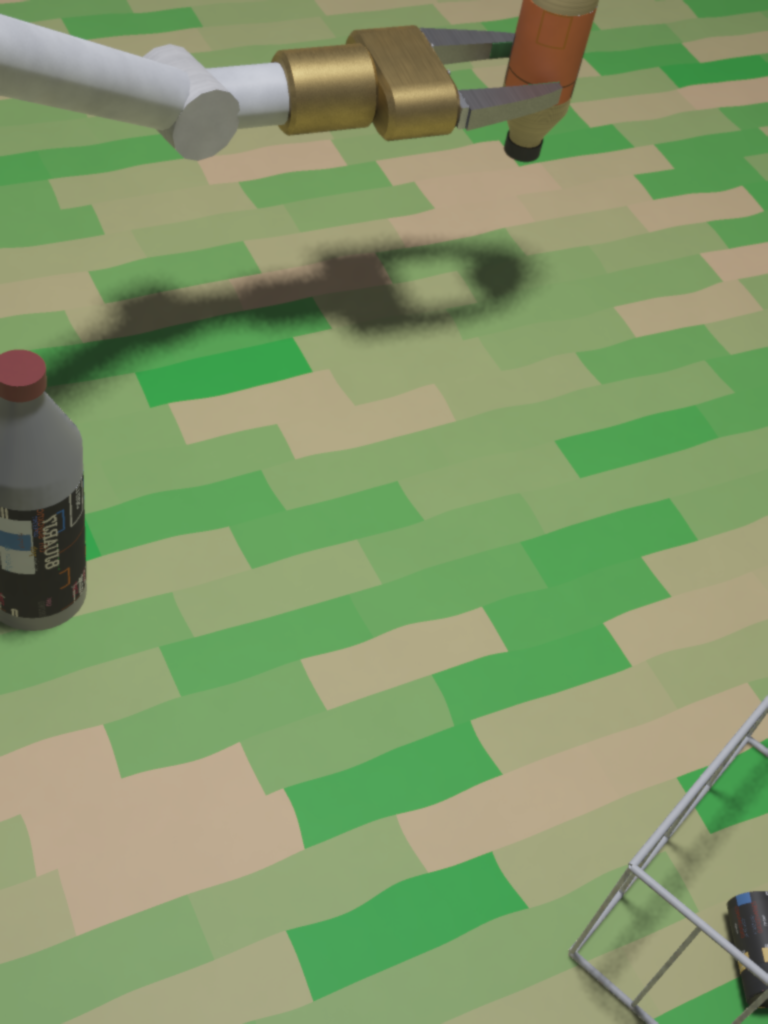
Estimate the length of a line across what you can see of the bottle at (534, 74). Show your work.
Physical size: about 5.2 cm
Edge pixels: (507, 68), (574, 84)
Size in pixels = sqrt((574 - 507)^2 + (84 - 68)^2) = 69 px
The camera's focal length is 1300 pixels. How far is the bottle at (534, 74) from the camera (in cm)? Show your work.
Distance = focal length * physical size / size in pixels = 1300 * 5.2 / 69 = 98.0 cm
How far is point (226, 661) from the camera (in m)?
0.890
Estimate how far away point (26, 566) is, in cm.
82.7
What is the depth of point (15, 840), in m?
0.786
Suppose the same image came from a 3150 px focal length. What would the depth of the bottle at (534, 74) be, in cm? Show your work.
Distance = focal length * physical size / size in pixels = 3150 * 5.2 / 69 = 237.4 cm
